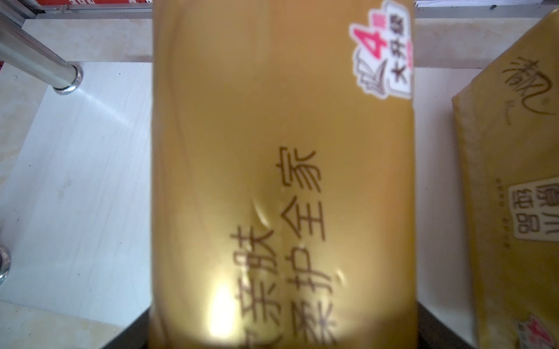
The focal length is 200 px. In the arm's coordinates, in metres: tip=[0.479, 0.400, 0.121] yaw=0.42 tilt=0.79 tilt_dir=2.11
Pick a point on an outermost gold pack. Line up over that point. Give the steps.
Outermost gold pack: at (507, 106)
Where the gripper would land: (288, 272)
Offset right in the image ~ 0.114 m
Offset up in the image ~ 0.078 m
Image right, in the arm's axes = (cos(yaw), sin(yaw)) = (cos(0.42), sin(0.42)) = (0.913, 0.408)
Image up, in the arm's axes = (-sin(yaw), cos(yaw)) = (-0.408, 0.913)
Move = offset right * image right + offset up * image up = 0.114 * (0.913, 0.408) + 0.078 * (-0.408, 0.913) = (0.072, 0.118) m
Goal = tip + move = (0.479, 0.400) + (0.072, 0.118) = (0.551, 0.518) m
Distance to move = sqrt(0.072**2 + 0.118**2) = 0.138 m
Lined up before the move (within 0.02 m)? 0.138 >= 0.02, so no
